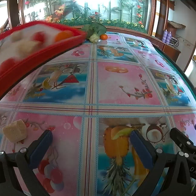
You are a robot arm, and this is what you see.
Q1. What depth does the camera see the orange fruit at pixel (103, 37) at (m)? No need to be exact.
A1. 0.35 metres

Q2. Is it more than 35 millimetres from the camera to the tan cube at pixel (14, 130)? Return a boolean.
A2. true

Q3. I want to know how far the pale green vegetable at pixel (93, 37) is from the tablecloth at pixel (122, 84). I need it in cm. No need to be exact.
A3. 25 centimetres

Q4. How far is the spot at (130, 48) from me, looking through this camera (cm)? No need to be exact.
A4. 31 centimetres

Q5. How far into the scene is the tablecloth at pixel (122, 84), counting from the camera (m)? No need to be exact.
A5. 0.17 metres

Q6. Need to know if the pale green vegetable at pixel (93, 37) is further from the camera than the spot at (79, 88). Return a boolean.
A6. true

